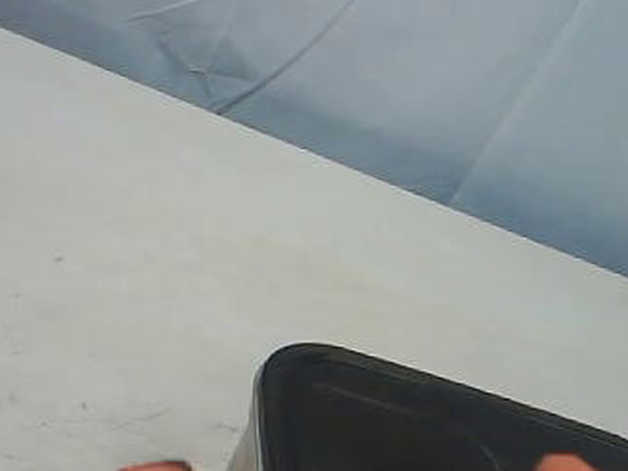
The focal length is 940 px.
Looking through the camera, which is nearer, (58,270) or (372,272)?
(58,270)

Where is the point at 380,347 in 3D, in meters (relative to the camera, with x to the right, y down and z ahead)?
(0.037, 0.063, 0.529)

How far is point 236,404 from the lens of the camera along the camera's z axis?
43.3cm

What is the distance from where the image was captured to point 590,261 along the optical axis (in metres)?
0.832

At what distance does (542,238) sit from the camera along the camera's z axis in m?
0.814

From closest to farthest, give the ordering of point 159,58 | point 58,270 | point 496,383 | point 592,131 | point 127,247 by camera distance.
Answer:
point 58,270
point 127,247
point 496,383
point 159,58
point 592,131

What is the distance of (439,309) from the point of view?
0.599 m

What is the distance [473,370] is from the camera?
0.558 meters

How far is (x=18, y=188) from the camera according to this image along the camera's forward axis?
491 millimetres

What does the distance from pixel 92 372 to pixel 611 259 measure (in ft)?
1.843

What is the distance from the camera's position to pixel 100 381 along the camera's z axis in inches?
15.90

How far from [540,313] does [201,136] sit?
0.266 metres

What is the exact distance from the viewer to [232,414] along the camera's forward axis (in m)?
0.426

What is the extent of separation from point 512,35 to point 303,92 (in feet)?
0.535

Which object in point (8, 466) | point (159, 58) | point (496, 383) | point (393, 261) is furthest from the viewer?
point (159, 58)

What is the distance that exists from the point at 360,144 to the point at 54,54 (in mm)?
242

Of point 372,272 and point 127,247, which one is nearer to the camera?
point 127,247

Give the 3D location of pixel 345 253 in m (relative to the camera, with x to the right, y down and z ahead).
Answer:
(0.020, 0.012, 0.600)

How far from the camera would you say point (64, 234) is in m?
0.476

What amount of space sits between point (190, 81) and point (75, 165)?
0.192 metres

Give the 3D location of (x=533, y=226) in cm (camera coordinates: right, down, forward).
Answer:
(19.0, -0.7, 80.8)

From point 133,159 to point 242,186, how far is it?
0.074m

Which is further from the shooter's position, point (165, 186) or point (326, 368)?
point (165, 186)
